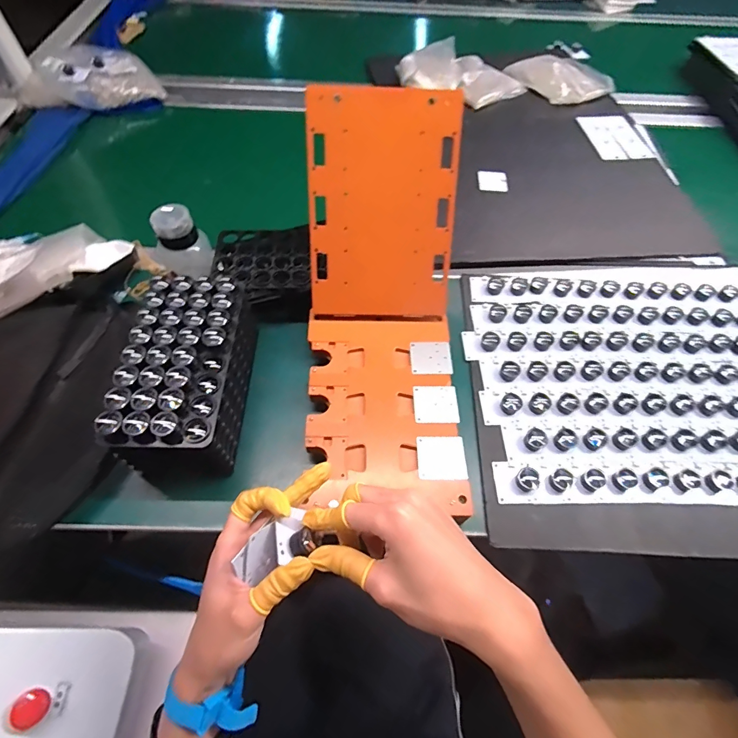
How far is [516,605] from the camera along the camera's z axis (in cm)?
25.3

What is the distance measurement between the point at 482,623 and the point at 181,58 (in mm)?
1358

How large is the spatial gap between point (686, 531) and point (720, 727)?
0.686m

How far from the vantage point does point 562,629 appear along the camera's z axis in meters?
0.814

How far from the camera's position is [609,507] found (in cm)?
41.7

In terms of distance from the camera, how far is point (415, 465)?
410mm

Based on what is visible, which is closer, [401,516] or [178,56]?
[401,516]

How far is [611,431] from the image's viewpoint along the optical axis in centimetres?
45.8

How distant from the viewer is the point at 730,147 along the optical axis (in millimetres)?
771

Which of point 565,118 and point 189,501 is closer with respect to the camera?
point 189,501

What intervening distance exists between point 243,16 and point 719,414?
139.7cm

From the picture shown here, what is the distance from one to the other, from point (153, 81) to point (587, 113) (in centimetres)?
85.1

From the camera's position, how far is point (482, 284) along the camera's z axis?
576 millimetres

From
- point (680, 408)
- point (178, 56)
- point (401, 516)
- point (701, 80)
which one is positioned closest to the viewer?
point (401, 516)

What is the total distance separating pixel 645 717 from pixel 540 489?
732 mm

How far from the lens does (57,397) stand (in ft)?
1.429

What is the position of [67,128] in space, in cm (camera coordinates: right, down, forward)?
(-54.6, -43.6, 73.8)

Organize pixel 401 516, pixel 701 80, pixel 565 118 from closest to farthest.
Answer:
1. pixel 401 516
2. pixel 565 118
3. pixel 701 80

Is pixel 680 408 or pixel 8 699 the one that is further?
pixel 680 408

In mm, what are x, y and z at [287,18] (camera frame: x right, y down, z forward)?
(-222, -958, 1113)

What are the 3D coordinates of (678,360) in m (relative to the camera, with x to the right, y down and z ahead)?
(0.390, -0.011, 0.512)

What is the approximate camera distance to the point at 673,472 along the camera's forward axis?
1.435 ft

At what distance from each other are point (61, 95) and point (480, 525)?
103.6 centimetres
